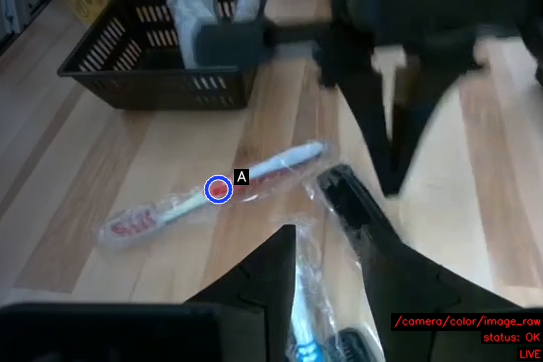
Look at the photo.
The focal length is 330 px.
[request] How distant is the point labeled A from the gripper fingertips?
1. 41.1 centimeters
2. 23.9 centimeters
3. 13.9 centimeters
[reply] 3.
